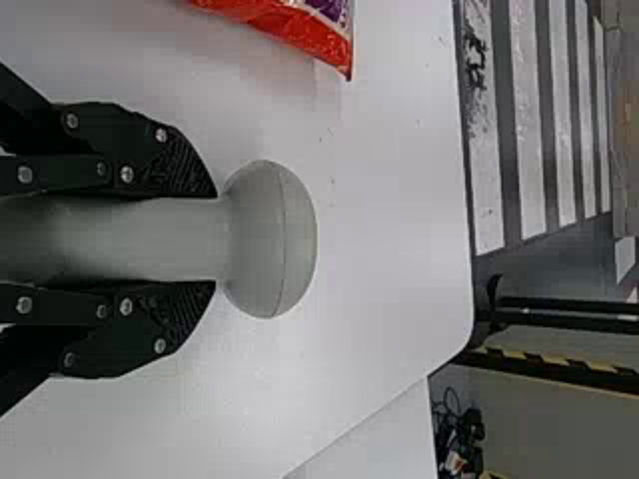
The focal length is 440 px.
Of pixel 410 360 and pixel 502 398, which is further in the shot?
pixel 502 398

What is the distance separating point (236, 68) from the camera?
0.810ft

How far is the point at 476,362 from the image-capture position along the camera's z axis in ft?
4.361

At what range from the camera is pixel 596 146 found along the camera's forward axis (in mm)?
4558

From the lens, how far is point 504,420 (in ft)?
6.703

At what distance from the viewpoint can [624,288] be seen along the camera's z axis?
229.46 inches

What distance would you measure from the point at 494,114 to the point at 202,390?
2.581 m

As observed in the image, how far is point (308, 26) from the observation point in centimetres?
23.9

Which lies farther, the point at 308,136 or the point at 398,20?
the point at 398,20

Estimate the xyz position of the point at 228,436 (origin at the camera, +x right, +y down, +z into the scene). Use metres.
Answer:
(-0.050, 0.108, 0.243)

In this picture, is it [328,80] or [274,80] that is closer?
[274,80]

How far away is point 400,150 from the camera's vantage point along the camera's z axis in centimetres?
36.8

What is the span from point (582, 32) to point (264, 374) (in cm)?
519.8

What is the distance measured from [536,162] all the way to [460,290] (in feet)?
9.693

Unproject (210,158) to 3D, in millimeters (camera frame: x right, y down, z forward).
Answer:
(-57, -43, 234)

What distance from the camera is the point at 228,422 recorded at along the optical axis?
0.242 m

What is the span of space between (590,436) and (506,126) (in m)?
1.736

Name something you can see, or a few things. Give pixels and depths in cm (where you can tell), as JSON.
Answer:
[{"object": "red snack bag", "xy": [304, 34], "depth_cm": 24.3}, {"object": "white bench", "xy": [380, 210], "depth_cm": 34.6}, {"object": "grey scanner", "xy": [270, 240]}]
